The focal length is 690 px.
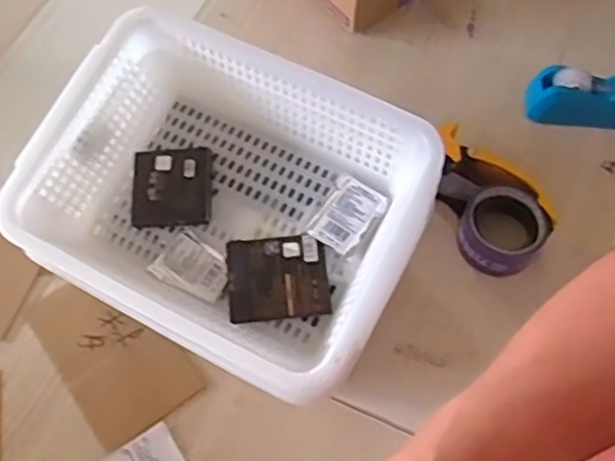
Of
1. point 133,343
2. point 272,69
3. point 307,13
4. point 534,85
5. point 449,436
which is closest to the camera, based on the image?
point 449,436

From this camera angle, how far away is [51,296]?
0.76m

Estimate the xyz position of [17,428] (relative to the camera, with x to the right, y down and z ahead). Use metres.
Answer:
(-0.293, 0.199, 0.705)

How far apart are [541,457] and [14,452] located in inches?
21.63

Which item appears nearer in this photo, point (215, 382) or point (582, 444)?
point (582, 444)

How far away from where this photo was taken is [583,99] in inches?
33.10

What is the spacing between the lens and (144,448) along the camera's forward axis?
68.9 cm

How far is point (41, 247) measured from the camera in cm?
61.6

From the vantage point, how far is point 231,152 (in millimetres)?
734

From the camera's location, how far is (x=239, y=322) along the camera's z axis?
26.06 inches

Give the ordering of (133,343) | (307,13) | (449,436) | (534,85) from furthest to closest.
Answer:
(307,13) > (534,85) > (133,343) > (449,436)

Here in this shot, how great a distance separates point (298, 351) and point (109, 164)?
0.28 metres

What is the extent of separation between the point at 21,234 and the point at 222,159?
0.700 feet

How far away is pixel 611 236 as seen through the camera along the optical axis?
0.81m

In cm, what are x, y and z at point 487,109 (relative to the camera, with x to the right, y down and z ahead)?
(24.0, -16.0, 91.7)

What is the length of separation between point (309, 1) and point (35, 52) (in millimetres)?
397

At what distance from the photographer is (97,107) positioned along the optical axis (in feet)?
2.27

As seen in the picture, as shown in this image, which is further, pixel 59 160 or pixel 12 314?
pixel 12 314

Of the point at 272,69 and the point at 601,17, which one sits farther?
the point at 601,17

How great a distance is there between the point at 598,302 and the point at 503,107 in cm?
61.7

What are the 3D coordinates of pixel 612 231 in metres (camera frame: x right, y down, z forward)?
(0.356, 0.001, 0.808)

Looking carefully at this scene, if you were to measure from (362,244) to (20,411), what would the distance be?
388mm

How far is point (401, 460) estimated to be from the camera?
0.34 m
